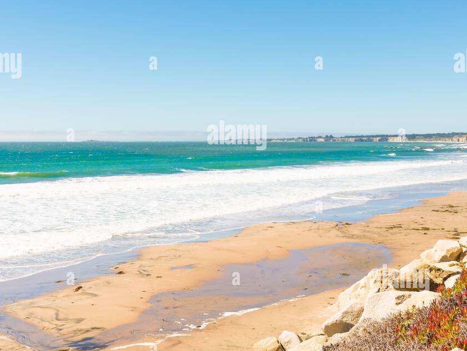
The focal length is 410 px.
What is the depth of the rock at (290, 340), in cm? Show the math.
Endpoints: (281, 346), (298, 335)
Actual size ≈ 28.7 cm
Apparent size = sqrt((298 - 281)^2 + (346 - 335)^2) = 20 px
Depth = focal length * actual size / apparent size = 410 * 28.7 / 20 = 588.4 cm
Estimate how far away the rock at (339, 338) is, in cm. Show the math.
Endpoints: (327, 341), (349, 334)
Actual size ≈ 29.9 cm
Apparent size = sqrt((349 - 327)^2 + (341 - 334)^2) = 23 px
Depth = focal length * actual size / apparent size = 410 * 29.9 / 23 = 533.0 cm
